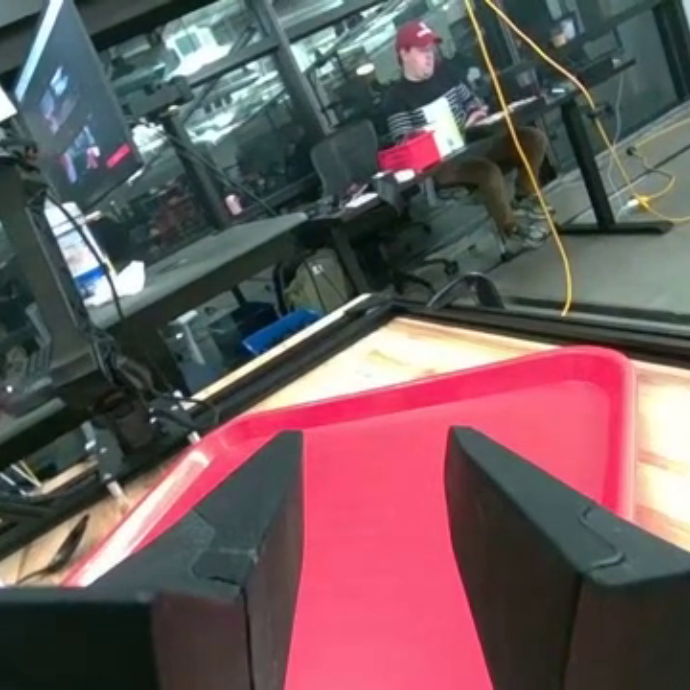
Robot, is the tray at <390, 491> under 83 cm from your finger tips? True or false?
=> true
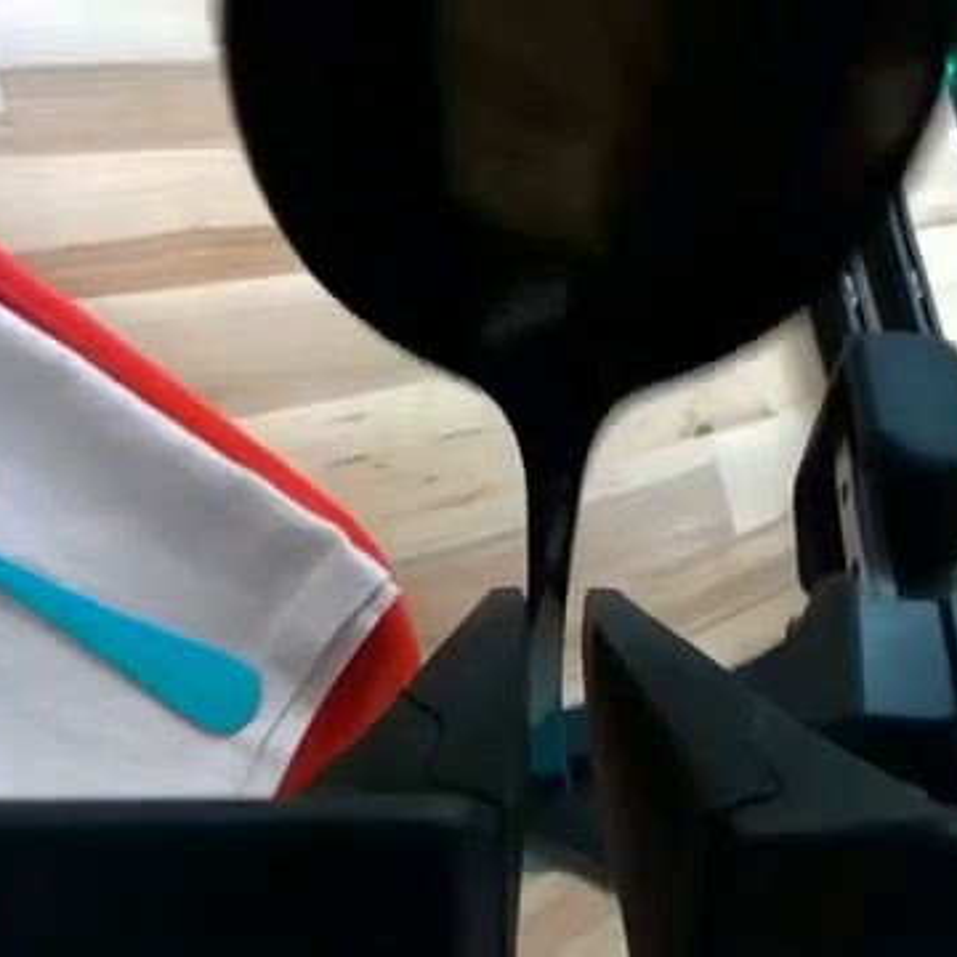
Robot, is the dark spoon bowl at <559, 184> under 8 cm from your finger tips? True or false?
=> true
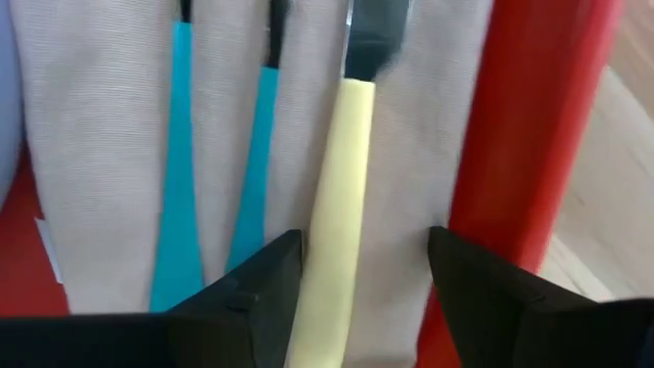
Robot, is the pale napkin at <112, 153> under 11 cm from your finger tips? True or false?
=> true
